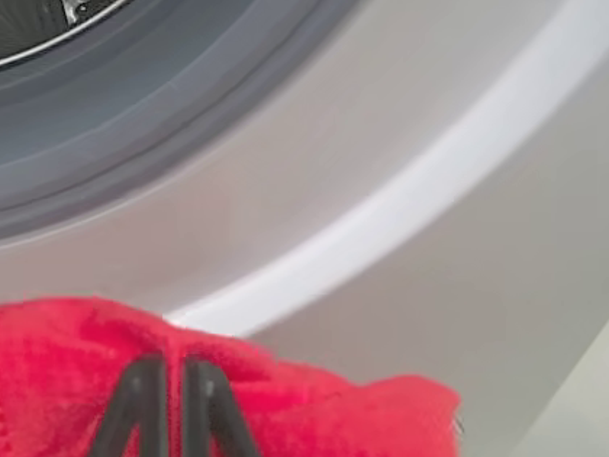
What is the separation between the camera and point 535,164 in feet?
0.904

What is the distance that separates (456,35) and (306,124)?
0.052m

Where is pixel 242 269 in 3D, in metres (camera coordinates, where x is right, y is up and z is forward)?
(-0.023, -0.016, 0.269)

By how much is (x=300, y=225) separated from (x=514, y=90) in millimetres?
82

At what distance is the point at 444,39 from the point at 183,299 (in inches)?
5.01

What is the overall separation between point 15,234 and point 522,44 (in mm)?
177

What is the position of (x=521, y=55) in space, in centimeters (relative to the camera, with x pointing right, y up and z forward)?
(6.6, 5.2, 23.8)

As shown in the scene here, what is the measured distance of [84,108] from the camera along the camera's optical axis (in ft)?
0.715

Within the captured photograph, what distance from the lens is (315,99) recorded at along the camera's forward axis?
9.36 inches

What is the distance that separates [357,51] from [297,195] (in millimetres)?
52

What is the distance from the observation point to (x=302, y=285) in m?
0.275

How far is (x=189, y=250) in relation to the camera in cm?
25.8

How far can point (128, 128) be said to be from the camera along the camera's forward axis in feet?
0.742

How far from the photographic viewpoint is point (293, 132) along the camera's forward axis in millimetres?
243

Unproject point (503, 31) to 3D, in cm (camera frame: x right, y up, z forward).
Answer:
(5.9, 5.8, 23.2)

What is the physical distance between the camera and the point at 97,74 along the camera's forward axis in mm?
213

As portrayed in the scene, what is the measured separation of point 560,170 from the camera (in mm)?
282
